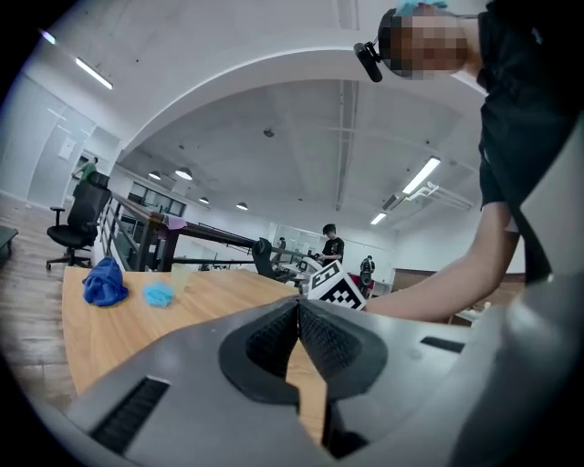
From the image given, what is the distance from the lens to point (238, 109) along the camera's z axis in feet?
7.133

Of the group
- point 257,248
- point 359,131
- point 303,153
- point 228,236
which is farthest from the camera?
point 303,153

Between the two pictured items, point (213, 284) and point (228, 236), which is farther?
point (228, 236)

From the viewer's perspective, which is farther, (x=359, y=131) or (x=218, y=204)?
(x=218, y=204)

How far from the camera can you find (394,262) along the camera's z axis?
468.6 cm

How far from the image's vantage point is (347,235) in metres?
5.279

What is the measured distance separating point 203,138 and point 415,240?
7364mm

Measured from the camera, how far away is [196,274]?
0.680 meters

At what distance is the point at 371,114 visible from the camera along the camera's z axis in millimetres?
1640

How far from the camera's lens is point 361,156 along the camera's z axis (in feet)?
8.697

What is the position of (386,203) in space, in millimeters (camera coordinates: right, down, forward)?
(2478, -733, 3234)

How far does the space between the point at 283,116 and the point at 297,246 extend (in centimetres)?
452.7

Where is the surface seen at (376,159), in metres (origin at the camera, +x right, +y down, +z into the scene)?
(1.820, -1.593, 2.556)

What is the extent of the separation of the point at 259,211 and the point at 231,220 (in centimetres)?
146.3

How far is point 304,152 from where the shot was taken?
3.102 m

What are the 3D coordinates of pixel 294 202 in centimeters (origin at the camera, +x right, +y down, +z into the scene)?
(1.5, -124.4, 575.4)

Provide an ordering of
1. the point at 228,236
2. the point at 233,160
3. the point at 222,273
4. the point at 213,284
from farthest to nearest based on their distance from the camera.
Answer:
the point at 233,160 → the point at 228,236 → the point at 222,273 → the point at 213,284

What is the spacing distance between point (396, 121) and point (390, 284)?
5.330m

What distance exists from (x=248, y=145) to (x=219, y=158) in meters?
1.427

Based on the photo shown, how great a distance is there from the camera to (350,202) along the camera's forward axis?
4.638m

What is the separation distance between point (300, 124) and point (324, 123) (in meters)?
0.479

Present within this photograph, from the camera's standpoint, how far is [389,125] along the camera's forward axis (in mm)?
1696

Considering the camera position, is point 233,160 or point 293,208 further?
point 293,208
